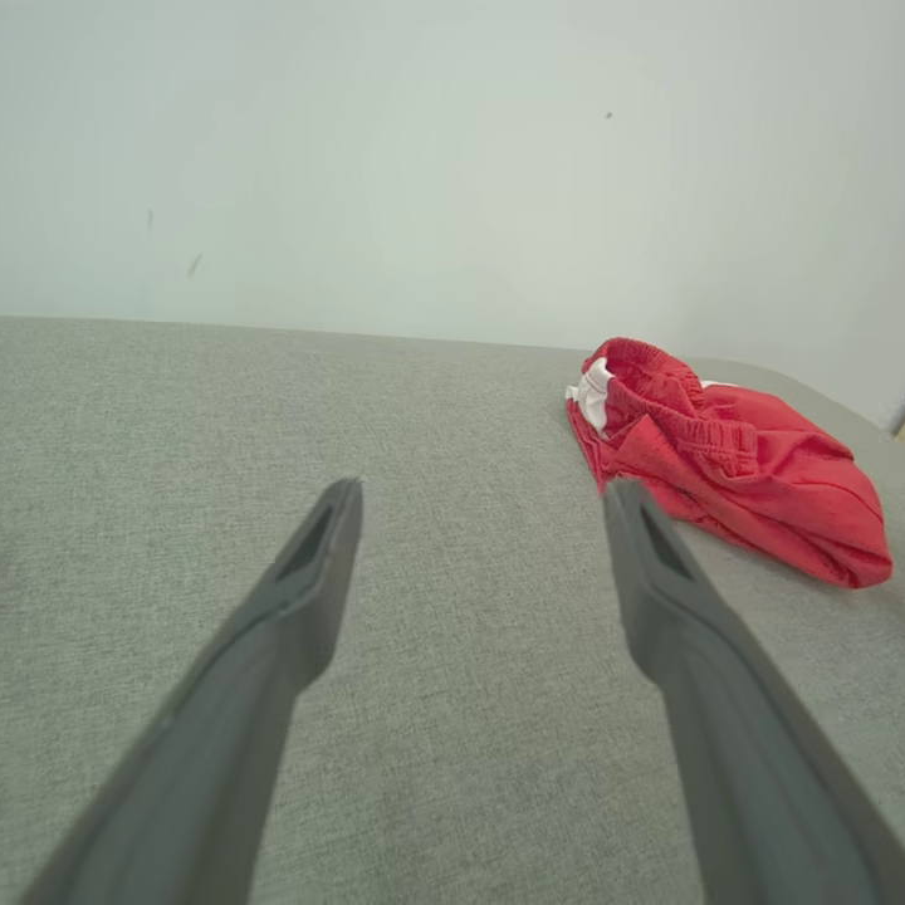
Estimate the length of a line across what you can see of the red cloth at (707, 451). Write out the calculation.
Physical size ≈ 15.0 cm
Endpoints: (606, 411), (881, 520)
Size in pixels = √((881 − 606)² + (520 − 411)²) = 296 px
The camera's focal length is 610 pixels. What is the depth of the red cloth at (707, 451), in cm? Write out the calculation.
Distance from the camera = focal length × physical size / size in pixels = 610 × 15.0 / 296 = 30.9 cm
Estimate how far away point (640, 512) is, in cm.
9.4
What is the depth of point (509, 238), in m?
0.593
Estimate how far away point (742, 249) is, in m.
0.717
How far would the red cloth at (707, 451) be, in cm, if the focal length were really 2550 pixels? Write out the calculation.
Distance from the camera = focal length × physical size / size in pixels = 2550 × 15.0 / 296 = 129.2 cm
